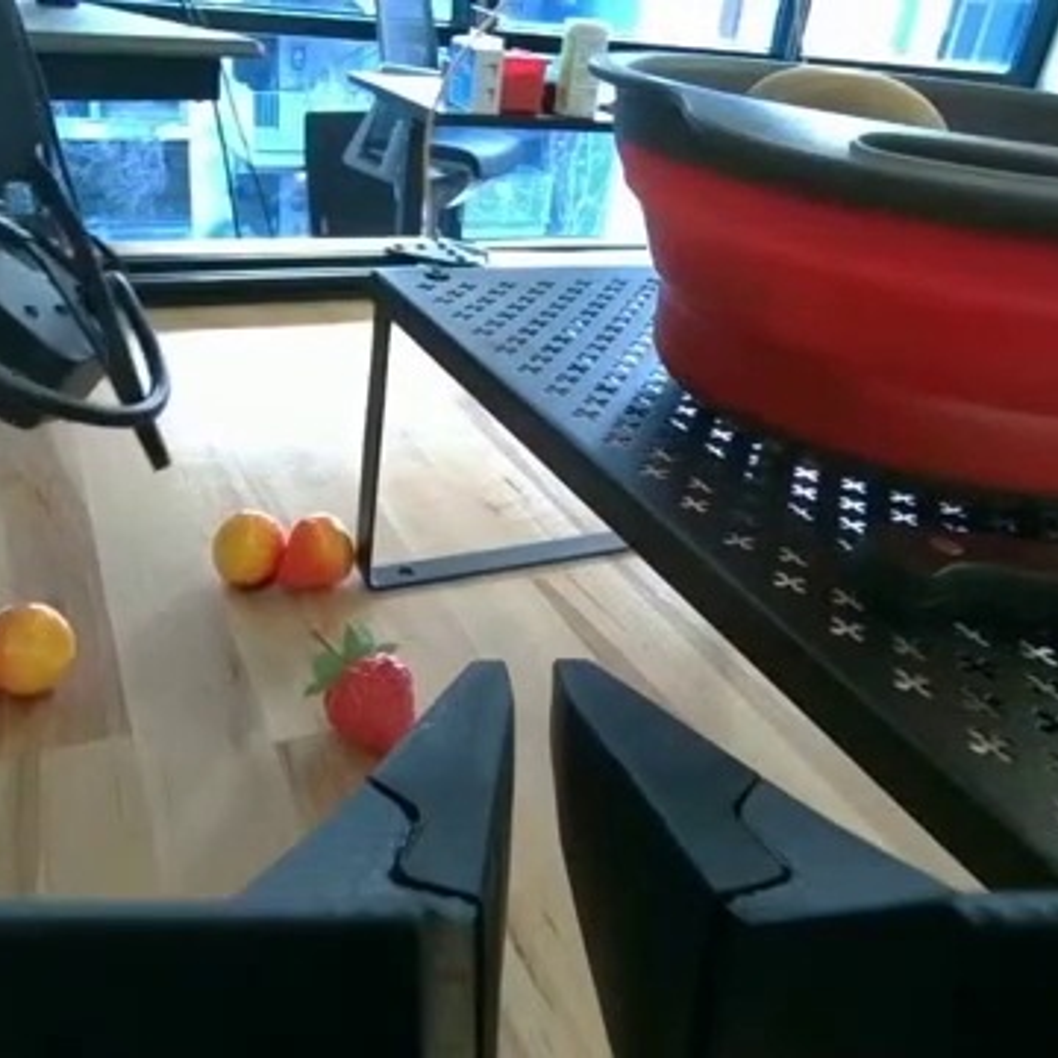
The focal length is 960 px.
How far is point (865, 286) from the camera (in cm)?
18.4
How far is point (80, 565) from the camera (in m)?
0.408
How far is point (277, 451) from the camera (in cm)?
52.1
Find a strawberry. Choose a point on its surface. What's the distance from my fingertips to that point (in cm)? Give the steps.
Where the fingertips would meet: pixel (547, 692), depth ≈ 10.9 cm
Strawberry: pixel (365, 686), depth ≈ 31.6 cm
Forward = object depth − fingertip depth = 31.6 − 10.9 = 20.7 cm
Right of the fingertips ≈ -4.0 cm
Down from the fingertips ≈ 3.3 cm
Straight-line distance = √(forward² + right² + down²) = √(20.7² + (-4.0)² + 3.3²) = 21.3 cm
